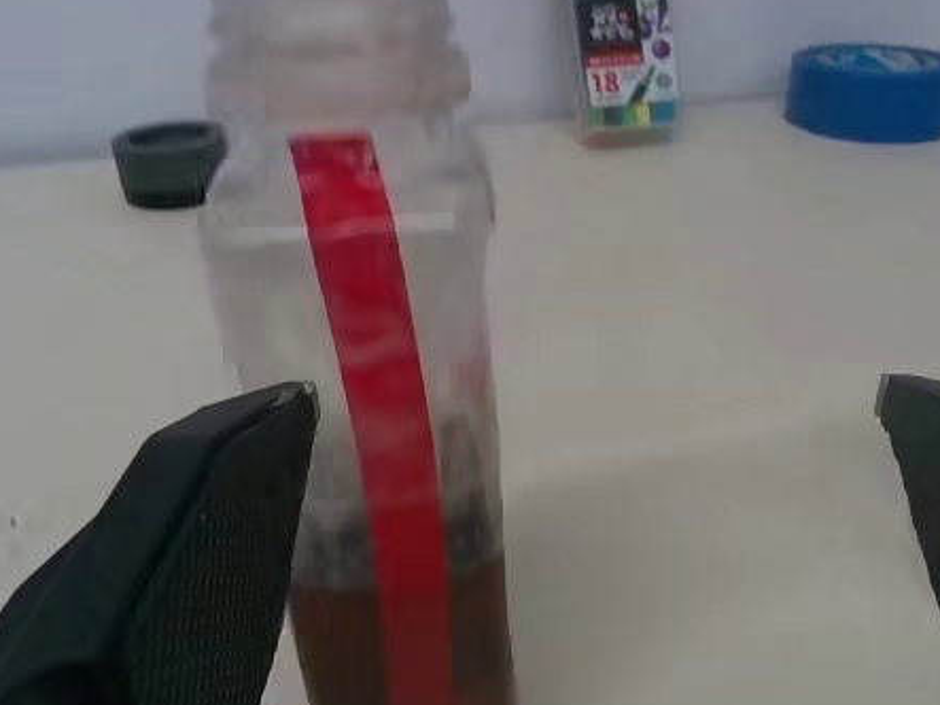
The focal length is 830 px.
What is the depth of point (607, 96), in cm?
54.5
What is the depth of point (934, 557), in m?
0.09
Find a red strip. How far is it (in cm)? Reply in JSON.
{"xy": [351, 221], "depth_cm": 11.5}
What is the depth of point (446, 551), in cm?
14.2
